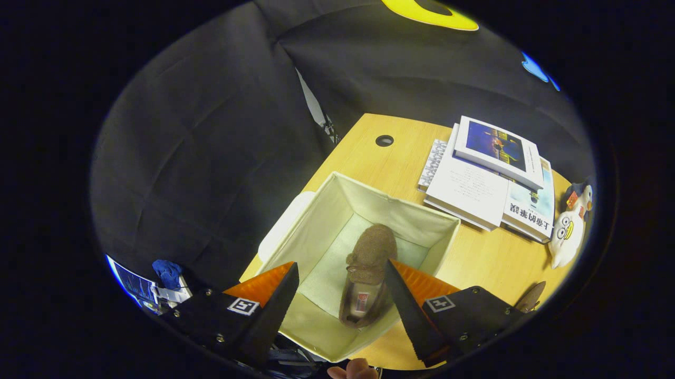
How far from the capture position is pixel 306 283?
0.32 meters

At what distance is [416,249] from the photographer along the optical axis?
297 millimetres

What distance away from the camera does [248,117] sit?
575mm

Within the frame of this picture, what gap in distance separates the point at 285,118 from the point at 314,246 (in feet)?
2.30

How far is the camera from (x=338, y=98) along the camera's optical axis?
0.66 m

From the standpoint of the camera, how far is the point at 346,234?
35.5cm

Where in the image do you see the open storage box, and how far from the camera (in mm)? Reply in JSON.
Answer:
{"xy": [317, 226], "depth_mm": 270}

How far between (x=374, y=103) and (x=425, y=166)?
407mm

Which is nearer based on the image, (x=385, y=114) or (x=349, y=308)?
(x=349, y=308)

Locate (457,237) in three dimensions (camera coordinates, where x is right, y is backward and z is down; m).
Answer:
(0.235, -0.289, 0.096)

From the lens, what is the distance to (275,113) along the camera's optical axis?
65.6 cm

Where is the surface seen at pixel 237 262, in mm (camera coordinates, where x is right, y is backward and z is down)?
(-616, -803, 442)

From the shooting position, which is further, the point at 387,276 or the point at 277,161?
the point at 277,161

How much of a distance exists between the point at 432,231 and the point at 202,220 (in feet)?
2.78

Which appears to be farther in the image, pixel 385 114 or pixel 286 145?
pixel 286 145

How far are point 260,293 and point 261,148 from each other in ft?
2.52

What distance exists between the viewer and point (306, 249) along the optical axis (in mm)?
270

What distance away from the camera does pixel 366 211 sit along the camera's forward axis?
313 millimetres
